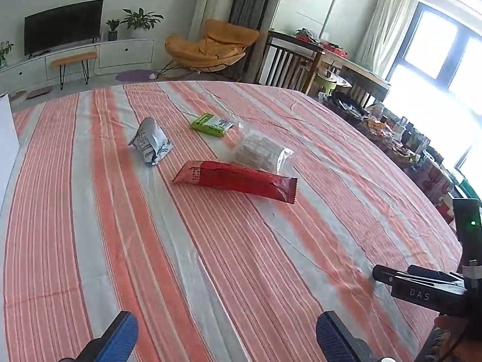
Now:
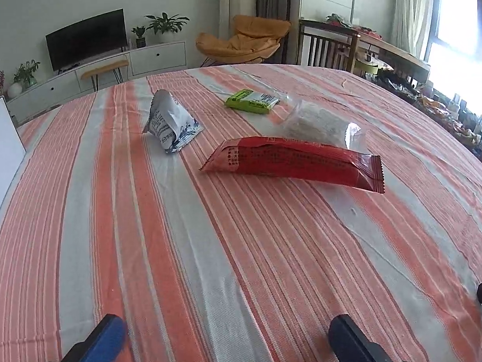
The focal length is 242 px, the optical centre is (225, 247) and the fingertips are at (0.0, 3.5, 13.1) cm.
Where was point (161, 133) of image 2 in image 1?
[145, 150]
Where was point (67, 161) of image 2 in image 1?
[64, 161]
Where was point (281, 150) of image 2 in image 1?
[228, 173]
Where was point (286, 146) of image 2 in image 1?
[232, 170]
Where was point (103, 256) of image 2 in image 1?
[110, 240]
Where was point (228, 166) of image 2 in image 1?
[191, 180]
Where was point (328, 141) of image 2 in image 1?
[263, 165]
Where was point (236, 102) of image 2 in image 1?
[199, 125]
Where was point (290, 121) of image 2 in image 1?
[237, 148]
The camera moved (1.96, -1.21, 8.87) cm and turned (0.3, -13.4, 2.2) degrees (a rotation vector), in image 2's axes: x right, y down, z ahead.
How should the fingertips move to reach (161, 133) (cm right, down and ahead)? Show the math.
In image 1: (145, 150)
Lens distortion: too large to triangulate
Depth by eye ~ 19.6 cm
Right of the camera ~ -5.8 cm
Down from the camera ~ -10.3 cm
Offset = (right, down, depth) - fingertips = (-5.8, -10.3, 19.6) - (0.0, 3.5, 13.1) = (-5.8, -13.8, 6.5) cm
Between the fingers? no
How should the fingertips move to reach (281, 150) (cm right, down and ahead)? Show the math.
In image 1: (228, 173)
Lens distortion: too large to triangulate
Depth by eye ~ 15.6 cm
Right of the camera ~ 3.9 cm
Down from the camera ~ -6.8 cm
Offset = (right, down, depth) - fingertips = (3.9, -6.8, 15.6) - (0.0, 3.5, 13.1) = (3.9, -10.3, 2.5) cm
Between the fingers? no
